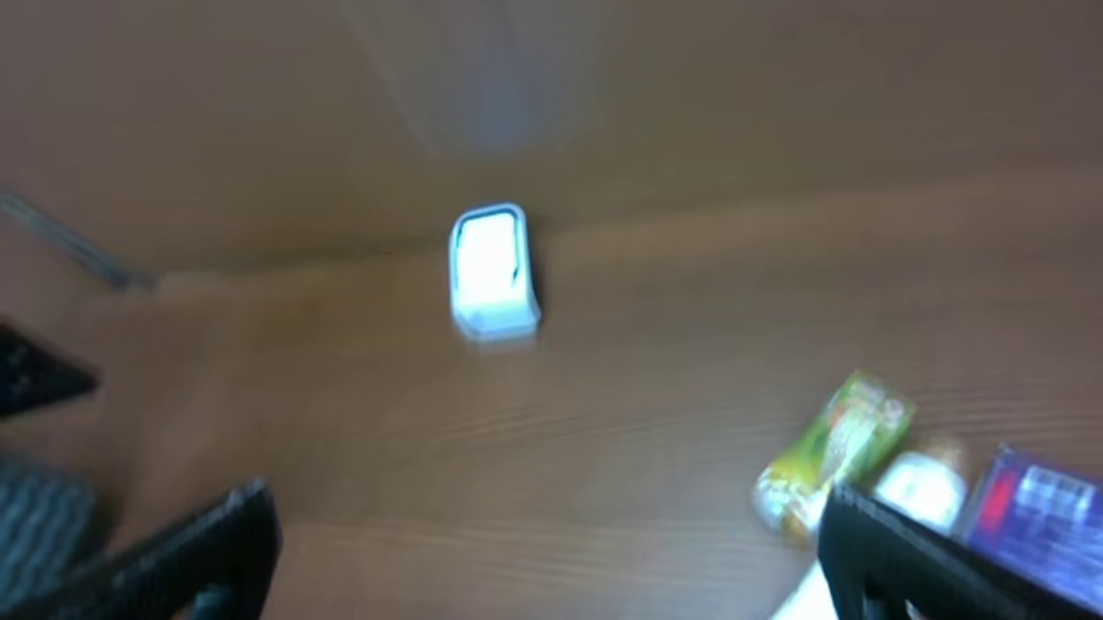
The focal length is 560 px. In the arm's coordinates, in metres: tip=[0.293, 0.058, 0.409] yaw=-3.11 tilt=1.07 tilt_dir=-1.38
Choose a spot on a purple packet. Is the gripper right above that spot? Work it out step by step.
Purple packet: pixel (1036, 515)
Where the gripper would land: below the picture
Error right in the picture ≈ 0.227 m
Error up in the picture ≈ 0.072 m
Picture right, in the arm's axes = (cos(yaw), sin(yaw)) = (cos(-3.11), sin(-3.11)) = (-1.000, -0.032)
Picture up, in the arm's axes = (-sin(yaw), cos(yaw)) = (0.032, -1.000)
Move = error right · picture right + error up · picture up = 0.227 · (-1.000, -0.032) + 0.072 · (0.032, -1.000) = (-0.225, -0.079) m
Goal = tip + move = (0.293, 0.058) + (-0.225, -0.079) = (0.068, -0.021) m
Length of the move = √((-0.225)² + (-0.079)²) = 0.238 m
Lined up (within 0.02 m)? 0.238 ≥ 0.02, so no
